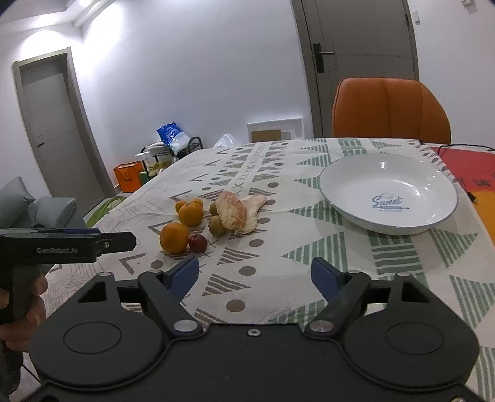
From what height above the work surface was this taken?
Approximately 188 mm
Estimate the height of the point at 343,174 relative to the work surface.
Approximately 22 mm
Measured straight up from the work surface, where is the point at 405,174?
Approximately 17 mm
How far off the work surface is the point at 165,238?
Approximately 26 mm
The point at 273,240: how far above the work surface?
Approximately 0 mm
